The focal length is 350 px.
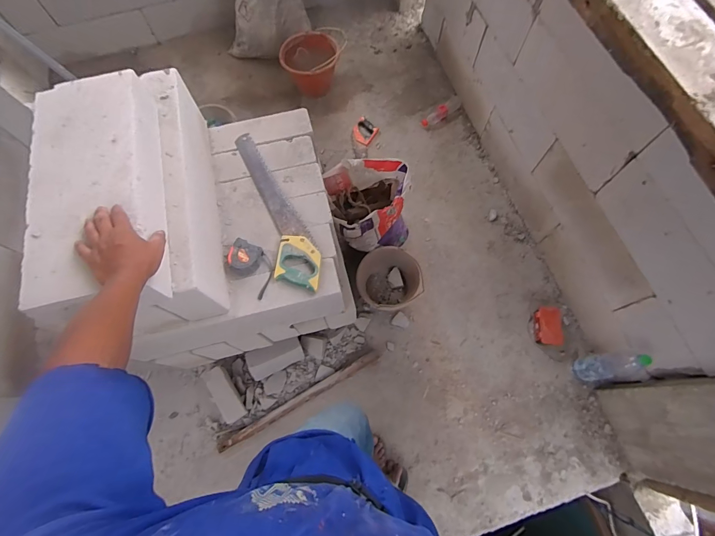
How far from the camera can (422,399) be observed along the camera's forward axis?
133.5 centimetres

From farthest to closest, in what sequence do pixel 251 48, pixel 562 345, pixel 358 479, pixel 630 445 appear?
pixel 251 48 → pixel 562 345 → pixel 630 445 → pixel 358 479

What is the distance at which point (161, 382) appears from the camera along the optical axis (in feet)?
4.563

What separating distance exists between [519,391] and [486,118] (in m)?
1.197

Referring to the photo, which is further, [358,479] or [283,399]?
[283,399]

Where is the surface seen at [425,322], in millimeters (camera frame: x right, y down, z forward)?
(282, 224, 1458)

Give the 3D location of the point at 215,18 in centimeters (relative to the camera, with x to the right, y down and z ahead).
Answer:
(-78.8, -138.1, 196.3)

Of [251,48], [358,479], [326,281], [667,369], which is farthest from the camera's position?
[251,48]

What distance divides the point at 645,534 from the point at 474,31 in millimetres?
2102

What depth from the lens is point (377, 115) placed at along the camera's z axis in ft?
6.083

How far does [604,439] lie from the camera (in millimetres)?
1290

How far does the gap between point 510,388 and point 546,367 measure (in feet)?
0.574

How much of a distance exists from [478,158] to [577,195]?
23.04 inches

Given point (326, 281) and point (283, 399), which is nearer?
point (326, 281)

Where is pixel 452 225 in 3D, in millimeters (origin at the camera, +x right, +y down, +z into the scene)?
(420, -188, 1561)

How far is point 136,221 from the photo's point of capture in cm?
61.4

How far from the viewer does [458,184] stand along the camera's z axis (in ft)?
5.594

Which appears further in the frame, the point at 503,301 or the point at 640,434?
the point at 503,301

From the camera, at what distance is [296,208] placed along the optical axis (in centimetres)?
96.1

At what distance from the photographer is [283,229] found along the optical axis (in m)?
0.938

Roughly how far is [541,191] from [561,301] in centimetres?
45.8

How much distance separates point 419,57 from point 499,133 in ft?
2.408

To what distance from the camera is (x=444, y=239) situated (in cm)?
156.2
